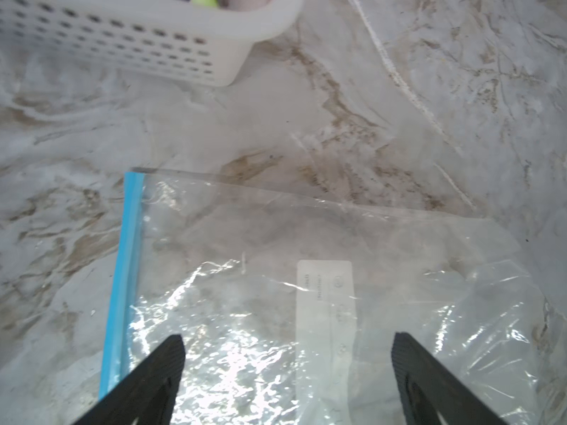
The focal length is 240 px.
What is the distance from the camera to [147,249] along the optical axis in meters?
0.187

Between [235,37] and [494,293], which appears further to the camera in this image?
[494,293]

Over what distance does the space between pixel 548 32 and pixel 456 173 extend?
0.262 metres

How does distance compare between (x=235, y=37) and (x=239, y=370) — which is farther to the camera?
(x=239, y=370)

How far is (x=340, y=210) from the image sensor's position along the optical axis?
223 mm

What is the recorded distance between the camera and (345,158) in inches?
9.05

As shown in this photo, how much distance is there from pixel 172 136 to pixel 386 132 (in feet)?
0.667

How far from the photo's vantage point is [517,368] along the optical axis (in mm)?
244

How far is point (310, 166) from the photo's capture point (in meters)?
0.222

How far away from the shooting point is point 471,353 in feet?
0.771

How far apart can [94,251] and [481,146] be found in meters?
0.391

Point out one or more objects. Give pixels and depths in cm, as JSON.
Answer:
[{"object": "flat zip-top bag", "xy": [322, 236], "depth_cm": 21.7}]

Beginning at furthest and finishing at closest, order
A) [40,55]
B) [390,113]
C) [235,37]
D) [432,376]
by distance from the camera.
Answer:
[390,113] → [40,55] → [235,37] → [432,376]

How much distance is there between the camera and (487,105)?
276mm

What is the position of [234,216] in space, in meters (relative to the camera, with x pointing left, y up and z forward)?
(0.041, -0.003, 0.203)

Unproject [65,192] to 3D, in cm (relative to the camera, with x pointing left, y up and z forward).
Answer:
(16.1, 1.4, 18.1)

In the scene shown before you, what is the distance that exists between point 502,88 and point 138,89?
0.400 m

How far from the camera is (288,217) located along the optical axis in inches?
8.35
